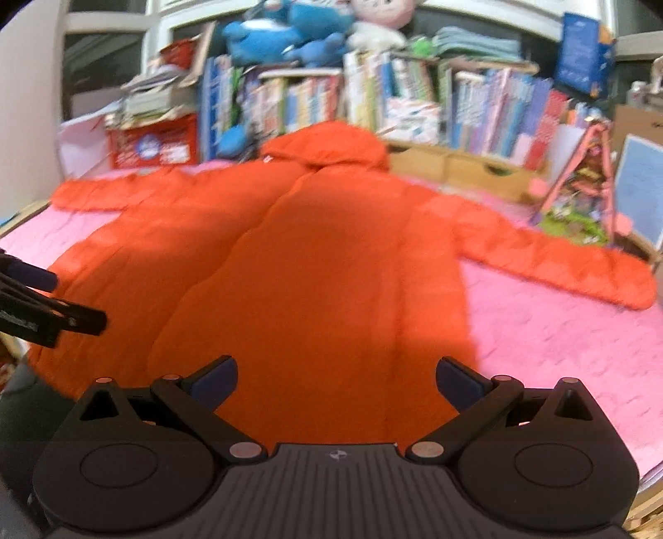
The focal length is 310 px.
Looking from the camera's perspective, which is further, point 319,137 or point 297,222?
point 319,137

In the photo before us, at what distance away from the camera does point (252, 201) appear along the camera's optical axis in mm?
397

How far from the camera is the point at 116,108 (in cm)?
63.8

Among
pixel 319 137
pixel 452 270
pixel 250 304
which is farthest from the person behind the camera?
pixel 319 137

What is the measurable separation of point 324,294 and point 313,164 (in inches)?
15.55

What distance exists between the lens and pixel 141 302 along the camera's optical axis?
21.5cm

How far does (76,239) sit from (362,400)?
46.3cm

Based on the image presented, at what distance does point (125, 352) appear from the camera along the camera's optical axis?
0.585 feet

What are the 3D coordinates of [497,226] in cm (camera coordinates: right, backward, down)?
(21.7, -37.8, -8.1)

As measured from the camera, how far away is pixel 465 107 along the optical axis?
21.85 inches

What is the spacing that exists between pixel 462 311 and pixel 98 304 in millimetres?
300

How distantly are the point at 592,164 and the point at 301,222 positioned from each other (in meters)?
0.503

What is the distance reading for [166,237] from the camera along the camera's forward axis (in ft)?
0.997

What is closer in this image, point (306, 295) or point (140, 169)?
point (306, 295)

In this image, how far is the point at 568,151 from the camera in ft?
1.544

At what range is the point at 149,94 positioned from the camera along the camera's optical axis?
0.589 metres

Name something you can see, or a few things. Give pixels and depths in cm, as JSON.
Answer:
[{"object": "crowded books", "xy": [476, 111], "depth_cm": 55.2}]

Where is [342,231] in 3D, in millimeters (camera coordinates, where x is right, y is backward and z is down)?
(5, -332, -58)
